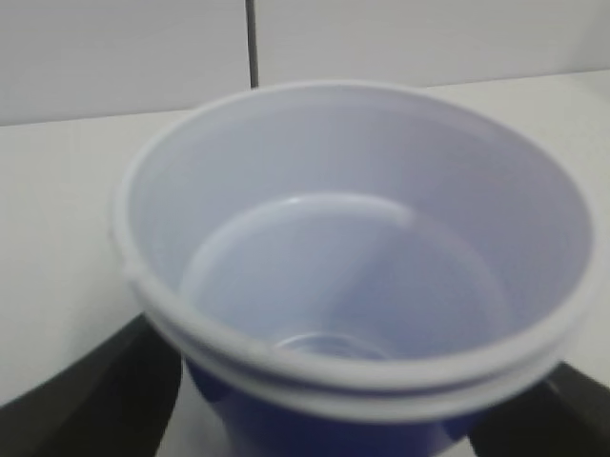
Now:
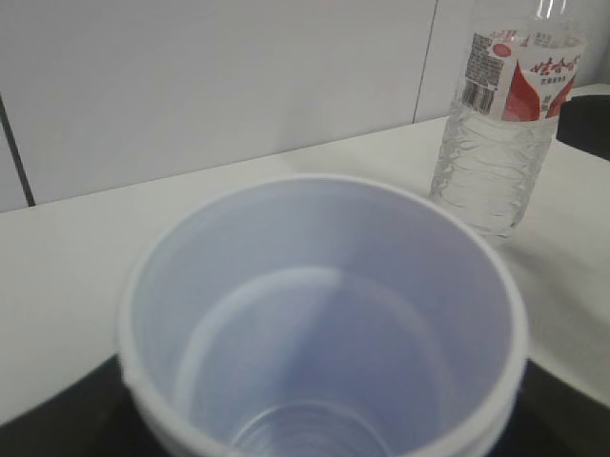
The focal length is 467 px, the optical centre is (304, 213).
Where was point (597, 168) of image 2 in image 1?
out of view
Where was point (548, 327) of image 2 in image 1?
out of view
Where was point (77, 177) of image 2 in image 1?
[314, 70]
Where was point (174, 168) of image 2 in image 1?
[430, 75]
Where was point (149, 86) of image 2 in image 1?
out of view
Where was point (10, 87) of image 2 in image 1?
out of view
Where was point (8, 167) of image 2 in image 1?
[240, 41]
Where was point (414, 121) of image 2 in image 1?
out of view
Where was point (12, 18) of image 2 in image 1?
out of view
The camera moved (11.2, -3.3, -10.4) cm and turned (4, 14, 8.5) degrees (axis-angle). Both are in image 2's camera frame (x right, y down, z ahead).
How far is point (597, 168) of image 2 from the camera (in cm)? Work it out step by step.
Match in image 1: out of view, so can't triangulate
Estimated depth ~ 48.6 cm
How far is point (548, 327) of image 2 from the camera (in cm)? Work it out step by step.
Match in image 1: out of view, so can't triangulate
Estimated depth ~ 30.1 cm
